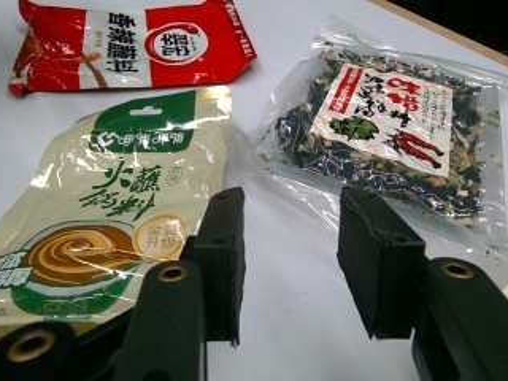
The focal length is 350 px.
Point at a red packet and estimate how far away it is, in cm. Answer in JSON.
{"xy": [134, 43], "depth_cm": 34.4}
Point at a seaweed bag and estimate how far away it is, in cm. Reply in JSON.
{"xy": [394, 132], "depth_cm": 25.7}
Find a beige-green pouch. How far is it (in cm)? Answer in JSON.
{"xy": [100, 207], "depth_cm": 20.4}
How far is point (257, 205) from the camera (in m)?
0.22
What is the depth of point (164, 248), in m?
0.18
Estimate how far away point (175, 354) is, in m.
0.05
